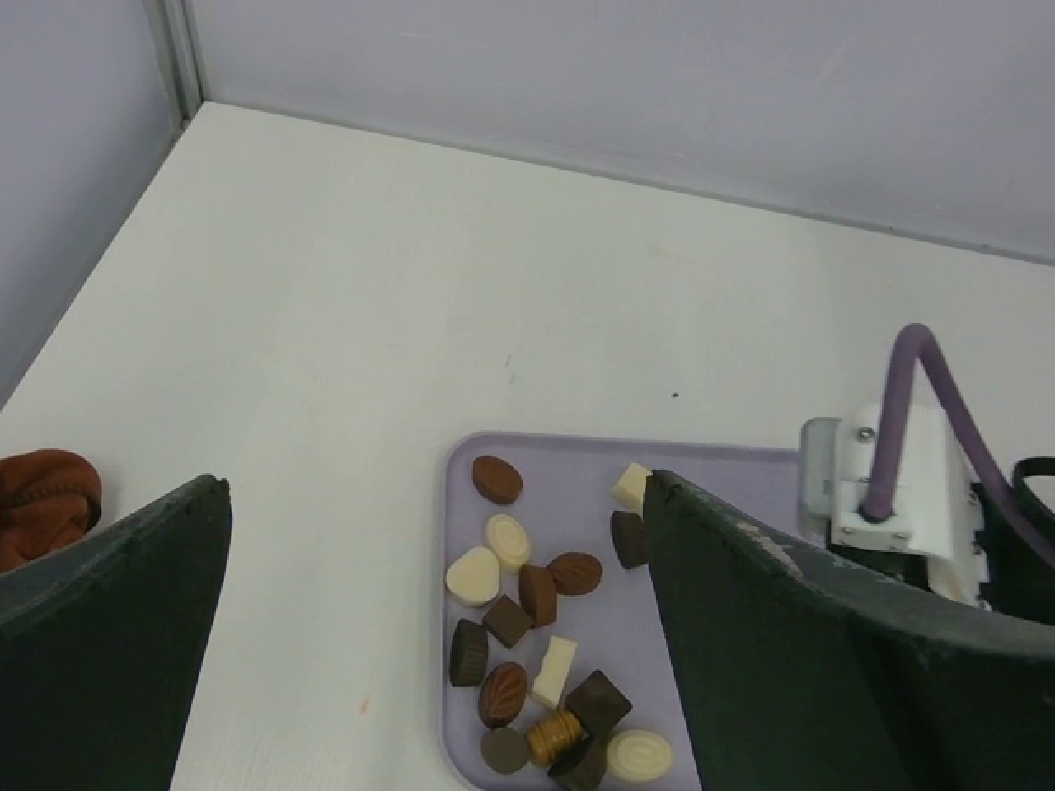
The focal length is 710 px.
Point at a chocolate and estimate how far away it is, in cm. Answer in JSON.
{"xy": [470, 635], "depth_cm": 39.6}
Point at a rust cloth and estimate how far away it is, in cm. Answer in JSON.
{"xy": [23, 511], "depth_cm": 38.0}
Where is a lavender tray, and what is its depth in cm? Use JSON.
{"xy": [571, 468], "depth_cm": 48.3}
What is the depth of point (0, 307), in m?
0.507
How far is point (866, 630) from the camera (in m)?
0.072
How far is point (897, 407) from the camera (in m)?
0.227
